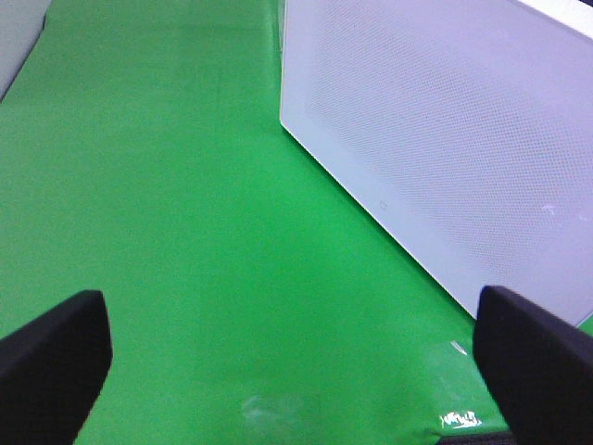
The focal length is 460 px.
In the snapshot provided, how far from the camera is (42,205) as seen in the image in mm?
467

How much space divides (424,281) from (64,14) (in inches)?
26.92

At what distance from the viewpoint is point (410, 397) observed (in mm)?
354

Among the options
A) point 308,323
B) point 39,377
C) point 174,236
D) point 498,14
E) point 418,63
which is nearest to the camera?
point 39,377

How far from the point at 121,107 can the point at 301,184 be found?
0.849 ft

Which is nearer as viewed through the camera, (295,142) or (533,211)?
(533,211)

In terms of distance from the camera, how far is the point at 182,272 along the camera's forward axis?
1.382ft

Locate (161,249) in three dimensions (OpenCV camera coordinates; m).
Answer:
(-0.127, 0.045, 0.437)

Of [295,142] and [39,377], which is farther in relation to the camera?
[295,142]

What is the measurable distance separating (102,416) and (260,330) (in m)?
0.131

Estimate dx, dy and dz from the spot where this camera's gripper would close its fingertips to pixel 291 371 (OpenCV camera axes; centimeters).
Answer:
(-0.3, 10.2, 24.3)

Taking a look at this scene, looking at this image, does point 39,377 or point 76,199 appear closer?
point 39,377

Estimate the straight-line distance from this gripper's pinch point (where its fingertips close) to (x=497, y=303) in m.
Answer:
0.050

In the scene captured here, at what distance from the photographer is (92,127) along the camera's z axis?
0.551 metres

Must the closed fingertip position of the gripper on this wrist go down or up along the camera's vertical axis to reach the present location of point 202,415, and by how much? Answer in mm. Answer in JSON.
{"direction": "down", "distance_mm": 126}

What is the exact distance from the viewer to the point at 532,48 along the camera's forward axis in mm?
256

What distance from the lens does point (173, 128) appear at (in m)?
0.556

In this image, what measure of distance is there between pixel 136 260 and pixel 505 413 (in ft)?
1.233

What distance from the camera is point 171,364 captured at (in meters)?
0.364

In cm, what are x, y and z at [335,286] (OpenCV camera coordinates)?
(3.7, 7.7, 41.8)

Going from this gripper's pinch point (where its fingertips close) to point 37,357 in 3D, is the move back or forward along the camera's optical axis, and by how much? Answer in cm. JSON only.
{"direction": "back", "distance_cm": 3.2}

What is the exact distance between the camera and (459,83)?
0.309 metres

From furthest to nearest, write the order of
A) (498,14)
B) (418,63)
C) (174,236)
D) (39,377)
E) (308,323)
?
1. (174,236)
2. (308,323)
3. (418,63)
4. (498,14)
5. (39,377)

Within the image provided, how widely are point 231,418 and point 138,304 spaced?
12.8 centimetres

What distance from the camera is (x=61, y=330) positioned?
0.097 metres

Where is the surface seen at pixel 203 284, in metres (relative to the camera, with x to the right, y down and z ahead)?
(-0.083, 0.074, 0.414)

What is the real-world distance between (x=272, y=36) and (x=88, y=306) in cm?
66.8
